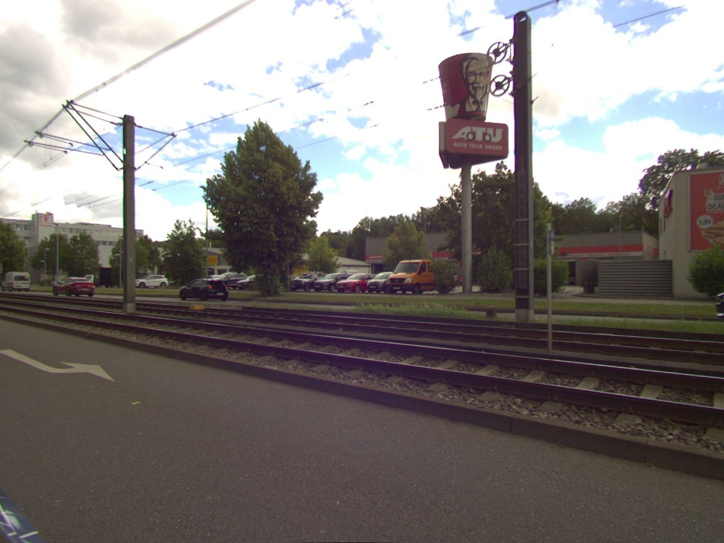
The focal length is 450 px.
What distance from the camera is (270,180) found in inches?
1090

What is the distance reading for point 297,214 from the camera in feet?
99.2

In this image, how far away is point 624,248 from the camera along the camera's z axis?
57.2 metres

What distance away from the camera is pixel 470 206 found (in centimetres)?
2897

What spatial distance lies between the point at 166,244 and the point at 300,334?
45511mm

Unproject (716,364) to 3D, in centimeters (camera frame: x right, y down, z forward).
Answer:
(468, 120, 610)

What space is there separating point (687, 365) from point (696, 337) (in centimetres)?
336

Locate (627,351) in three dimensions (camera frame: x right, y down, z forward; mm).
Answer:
(4295, 1253, 7428)

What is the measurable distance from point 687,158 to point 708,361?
76.9m

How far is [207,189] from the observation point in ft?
97.4

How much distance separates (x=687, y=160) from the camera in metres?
68.0

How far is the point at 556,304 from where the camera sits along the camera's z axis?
7.26 metres

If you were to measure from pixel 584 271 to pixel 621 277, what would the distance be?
4269 millimetres

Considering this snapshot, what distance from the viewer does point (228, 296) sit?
28758 millimetres

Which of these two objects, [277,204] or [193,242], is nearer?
[277,204]

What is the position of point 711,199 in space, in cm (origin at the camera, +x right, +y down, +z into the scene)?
(1842, -371, 2430)

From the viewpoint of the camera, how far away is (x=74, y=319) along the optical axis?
632 inches

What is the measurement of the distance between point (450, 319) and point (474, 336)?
9.36 ft

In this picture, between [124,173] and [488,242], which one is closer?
[124,173]

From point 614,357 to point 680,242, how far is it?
2304 centimetres

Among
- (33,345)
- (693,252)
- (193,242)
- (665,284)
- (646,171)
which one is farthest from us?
(646,171)

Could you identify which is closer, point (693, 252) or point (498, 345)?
point (498, 345)

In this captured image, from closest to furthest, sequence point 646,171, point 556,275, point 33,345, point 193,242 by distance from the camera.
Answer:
point 556,275
point 33,345
point 193,242
point 646,171
